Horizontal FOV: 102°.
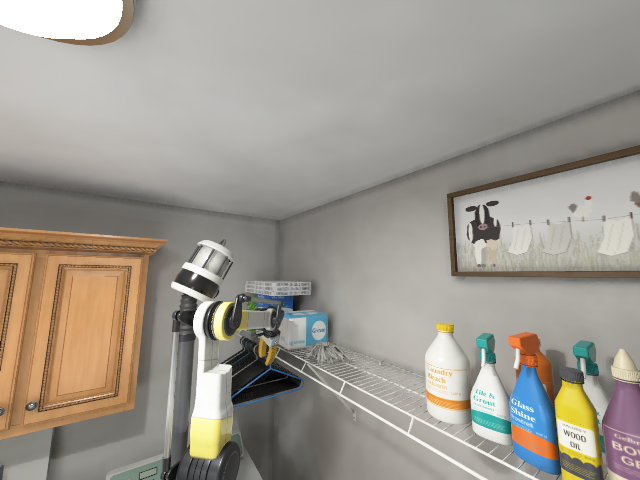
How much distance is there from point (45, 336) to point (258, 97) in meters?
1.293

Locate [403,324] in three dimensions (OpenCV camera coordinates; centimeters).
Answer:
(34.4, 34.9, 107.8)

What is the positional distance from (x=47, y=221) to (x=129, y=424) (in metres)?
1.171

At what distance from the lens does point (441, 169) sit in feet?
3.274

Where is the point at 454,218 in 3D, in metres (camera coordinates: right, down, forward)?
(0.477, -0.076, 0.927)

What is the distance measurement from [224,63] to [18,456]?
6.161 ft

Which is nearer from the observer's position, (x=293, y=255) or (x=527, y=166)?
(x=527, y=166)

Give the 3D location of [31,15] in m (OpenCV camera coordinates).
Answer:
(-0.402, -0.313, 0.365)

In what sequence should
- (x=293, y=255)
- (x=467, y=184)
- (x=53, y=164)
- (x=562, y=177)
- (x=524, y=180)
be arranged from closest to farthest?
(x=562, y=177)
(x=524, y=180)
(x=467, y=184)
(x=53, y=164)
(x=293, y=255)

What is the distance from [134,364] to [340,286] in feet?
3.489

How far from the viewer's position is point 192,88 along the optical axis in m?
0.619

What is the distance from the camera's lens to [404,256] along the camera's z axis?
3.616 ft

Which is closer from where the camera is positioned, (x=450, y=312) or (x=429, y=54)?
(x=429, y=54)

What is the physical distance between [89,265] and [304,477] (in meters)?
1.641

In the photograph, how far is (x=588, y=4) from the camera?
1.378 feet

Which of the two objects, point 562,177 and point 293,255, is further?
point 293,255

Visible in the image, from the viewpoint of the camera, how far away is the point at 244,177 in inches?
46.62

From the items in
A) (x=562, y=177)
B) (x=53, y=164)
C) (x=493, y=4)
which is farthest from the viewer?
(x=53, y=164)

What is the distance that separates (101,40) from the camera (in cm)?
46.5

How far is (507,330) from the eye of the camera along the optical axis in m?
0.780

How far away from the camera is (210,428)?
25.75 inches

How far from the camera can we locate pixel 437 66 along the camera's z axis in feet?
1.795

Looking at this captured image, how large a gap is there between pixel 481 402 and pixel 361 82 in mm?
790
